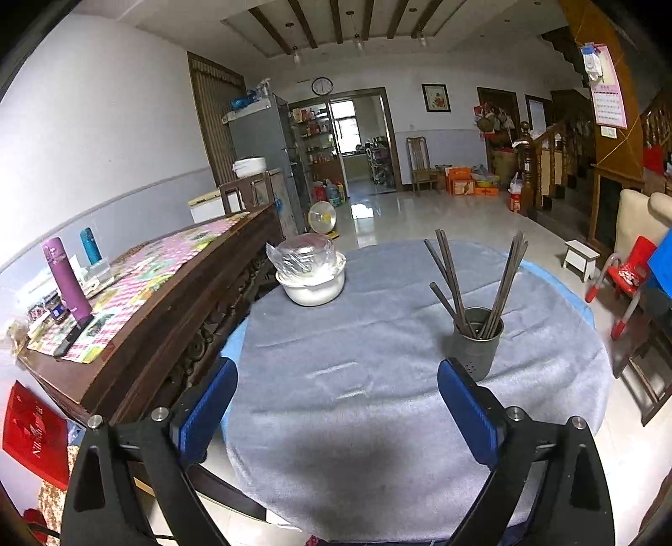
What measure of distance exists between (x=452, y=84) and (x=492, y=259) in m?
4.704

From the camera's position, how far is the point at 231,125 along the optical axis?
2350 mm

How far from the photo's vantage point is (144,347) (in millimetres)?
340

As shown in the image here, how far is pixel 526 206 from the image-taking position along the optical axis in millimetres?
2518

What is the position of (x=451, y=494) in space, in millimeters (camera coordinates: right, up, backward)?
(146, -257, -222)

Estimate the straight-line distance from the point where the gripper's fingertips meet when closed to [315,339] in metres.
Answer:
0.422

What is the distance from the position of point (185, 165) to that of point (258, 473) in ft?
7.408

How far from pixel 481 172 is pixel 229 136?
13.197ft

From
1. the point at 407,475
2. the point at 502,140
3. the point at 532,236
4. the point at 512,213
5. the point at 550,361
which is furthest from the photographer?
the point at 502,140

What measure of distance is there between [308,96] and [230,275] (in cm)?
434.7

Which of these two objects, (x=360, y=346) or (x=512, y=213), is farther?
(x=512, y=213)

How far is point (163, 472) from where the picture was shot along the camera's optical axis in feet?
0.139

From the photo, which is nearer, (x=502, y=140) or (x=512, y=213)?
(x=512, y=213)

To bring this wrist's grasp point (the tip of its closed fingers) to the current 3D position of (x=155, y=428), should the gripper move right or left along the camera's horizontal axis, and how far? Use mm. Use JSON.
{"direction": "left", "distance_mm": 55}

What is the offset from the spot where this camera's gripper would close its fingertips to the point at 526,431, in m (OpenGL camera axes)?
(0.059, -0.009, 0.077)

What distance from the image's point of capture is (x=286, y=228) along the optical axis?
2.417 meters

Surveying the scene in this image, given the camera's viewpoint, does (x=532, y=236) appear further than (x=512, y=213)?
No

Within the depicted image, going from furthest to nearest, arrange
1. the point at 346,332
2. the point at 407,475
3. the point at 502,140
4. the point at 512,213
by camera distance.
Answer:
the point at 502,140
the point at 512,213
the point at 346,332
the point at 407,475

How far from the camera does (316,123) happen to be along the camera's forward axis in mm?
3849

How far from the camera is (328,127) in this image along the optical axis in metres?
3.901

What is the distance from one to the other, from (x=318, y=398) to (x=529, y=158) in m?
3.423

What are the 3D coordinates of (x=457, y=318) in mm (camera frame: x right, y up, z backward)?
(186, -45, -358)

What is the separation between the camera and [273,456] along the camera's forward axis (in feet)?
1.047

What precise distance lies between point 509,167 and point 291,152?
12.180ft

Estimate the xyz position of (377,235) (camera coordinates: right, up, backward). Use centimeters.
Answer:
(46.7, 58.6, -273.3)

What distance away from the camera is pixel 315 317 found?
0.610 meters

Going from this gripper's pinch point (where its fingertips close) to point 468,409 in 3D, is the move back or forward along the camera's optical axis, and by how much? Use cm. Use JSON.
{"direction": "back", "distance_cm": 5.4}
